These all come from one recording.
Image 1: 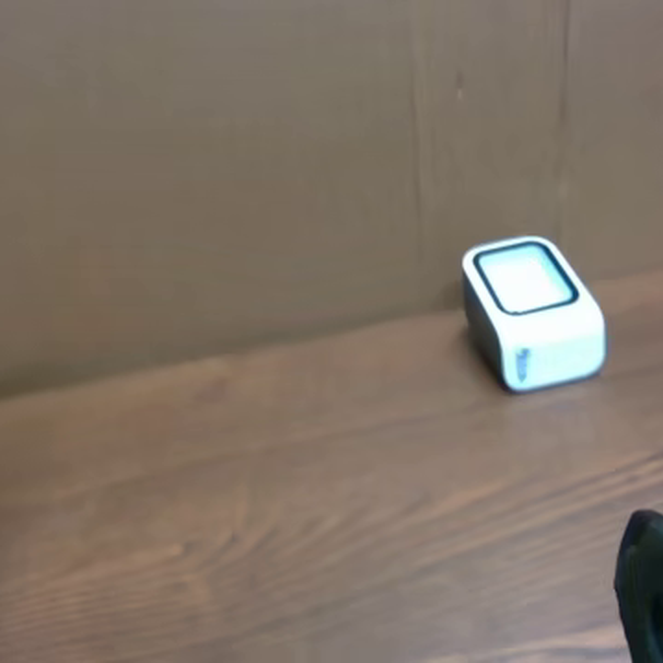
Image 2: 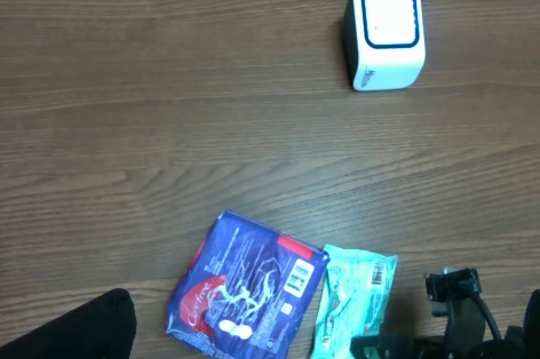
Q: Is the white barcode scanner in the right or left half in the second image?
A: Right.
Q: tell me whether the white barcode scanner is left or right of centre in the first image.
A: Right.
